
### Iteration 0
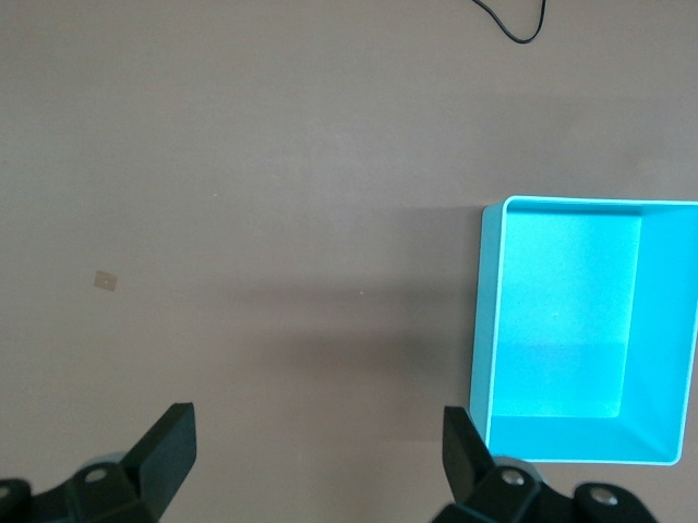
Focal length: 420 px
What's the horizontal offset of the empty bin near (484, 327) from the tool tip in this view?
right 7.2 inches


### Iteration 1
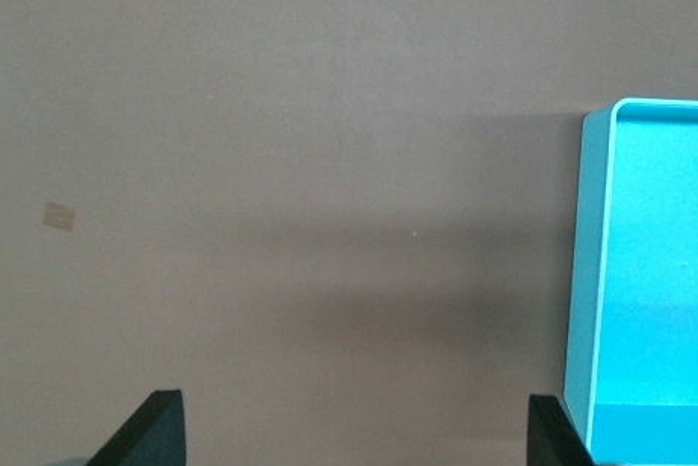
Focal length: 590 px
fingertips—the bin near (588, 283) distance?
16.0 inches


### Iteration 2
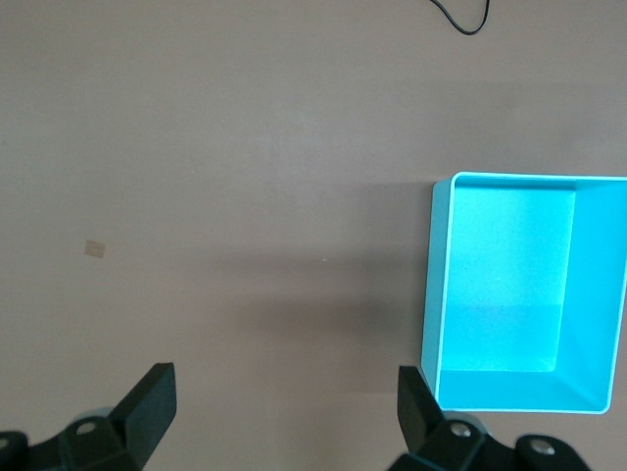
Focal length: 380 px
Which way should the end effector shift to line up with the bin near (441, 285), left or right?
right


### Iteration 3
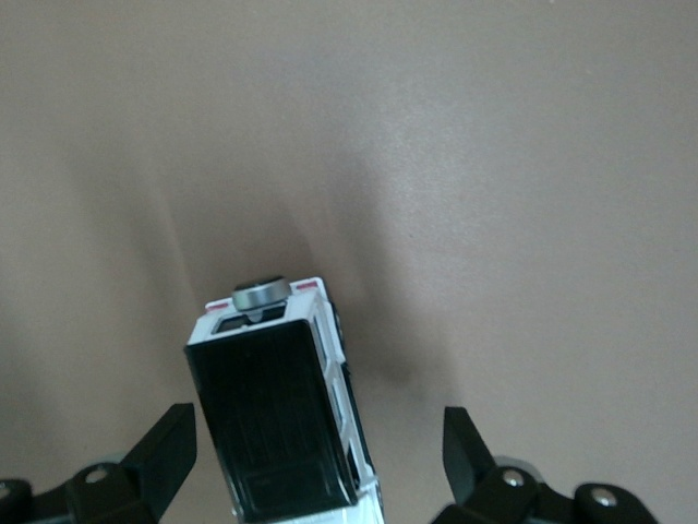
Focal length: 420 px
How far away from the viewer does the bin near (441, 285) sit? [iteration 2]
19.8 inches

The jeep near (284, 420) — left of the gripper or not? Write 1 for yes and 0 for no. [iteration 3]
1

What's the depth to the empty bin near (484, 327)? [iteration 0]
21.1 inches

